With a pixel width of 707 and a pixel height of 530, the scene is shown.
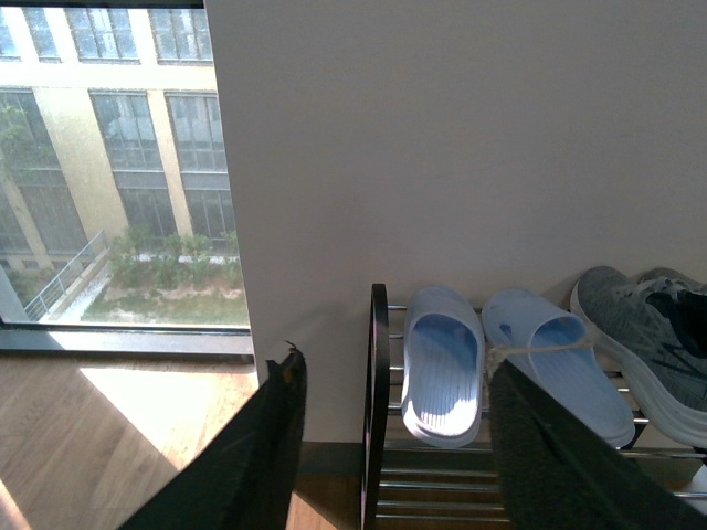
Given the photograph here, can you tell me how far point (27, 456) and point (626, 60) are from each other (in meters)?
1.286

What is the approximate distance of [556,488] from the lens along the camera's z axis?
0.069 m

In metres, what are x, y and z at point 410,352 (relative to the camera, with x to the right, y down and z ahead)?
(0.067, 0.095, 0.513)

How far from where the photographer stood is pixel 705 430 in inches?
16.04

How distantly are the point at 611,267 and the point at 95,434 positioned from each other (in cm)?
109.7

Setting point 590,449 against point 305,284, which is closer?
point 590,449

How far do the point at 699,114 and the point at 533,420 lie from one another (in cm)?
60.5

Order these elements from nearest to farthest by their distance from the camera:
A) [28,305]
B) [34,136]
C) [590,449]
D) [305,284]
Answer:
[590,449]
[305,284]
[34,136]
[28,305]

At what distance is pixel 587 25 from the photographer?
1.495 feet

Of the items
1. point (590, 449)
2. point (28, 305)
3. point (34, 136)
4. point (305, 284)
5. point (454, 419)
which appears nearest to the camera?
point (590, 449)

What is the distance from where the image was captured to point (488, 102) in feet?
1.636

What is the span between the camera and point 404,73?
19.02 inches

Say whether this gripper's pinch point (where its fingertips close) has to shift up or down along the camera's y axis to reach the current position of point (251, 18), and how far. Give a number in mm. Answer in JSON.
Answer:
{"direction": "up", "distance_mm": 282}

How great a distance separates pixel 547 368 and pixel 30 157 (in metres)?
1.116

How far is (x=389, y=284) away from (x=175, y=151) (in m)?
0.624

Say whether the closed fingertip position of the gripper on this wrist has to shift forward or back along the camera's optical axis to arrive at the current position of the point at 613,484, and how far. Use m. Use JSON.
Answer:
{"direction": "back", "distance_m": 0.040}

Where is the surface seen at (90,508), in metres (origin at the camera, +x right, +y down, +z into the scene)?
(-0.518, 0.468, 0.860)

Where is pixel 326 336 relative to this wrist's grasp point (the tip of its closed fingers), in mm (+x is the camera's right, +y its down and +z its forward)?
(-49, 77, 568)

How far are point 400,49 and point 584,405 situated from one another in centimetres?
41.6

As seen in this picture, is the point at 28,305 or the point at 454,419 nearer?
the point at 454,419

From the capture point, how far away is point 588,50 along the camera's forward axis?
46.8cm

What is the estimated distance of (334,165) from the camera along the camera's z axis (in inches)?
21.19

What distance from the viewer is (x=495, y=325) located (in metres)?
0.562

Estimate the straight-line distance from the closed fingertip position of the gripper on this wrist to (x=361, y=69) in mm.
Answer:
450

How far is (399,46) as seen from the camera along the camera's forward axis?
0.468 metres

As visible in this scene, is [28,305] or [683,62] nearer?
[683,62]

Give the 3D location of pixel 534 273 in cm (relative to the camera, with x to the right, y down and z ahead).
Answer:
(25.0, 0.3, 60.8)
